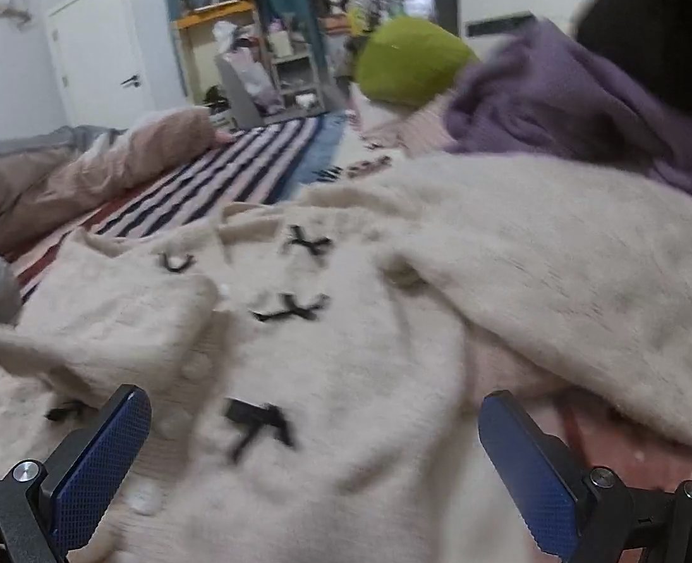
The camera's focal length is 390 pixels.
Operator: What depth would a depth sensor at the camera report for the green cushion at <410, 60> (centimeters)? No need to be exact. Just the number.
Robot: 75
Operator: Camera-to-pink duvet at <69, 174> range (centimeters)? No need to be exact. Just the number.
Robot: 72
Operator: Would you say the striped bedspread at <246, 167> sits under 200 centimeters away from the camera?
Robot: yes
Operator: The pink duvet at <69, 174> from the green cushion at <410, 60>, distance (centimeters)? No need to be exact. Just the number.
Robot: 83
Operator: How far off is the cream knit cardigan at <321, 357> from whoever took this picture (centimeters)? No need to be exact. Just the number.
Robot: 23
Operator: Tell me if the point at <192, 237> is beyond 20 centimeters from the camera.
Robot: yes
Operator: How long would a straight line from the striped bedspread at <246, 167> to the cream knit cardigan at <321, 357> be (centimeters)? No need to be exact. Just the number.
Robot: 71
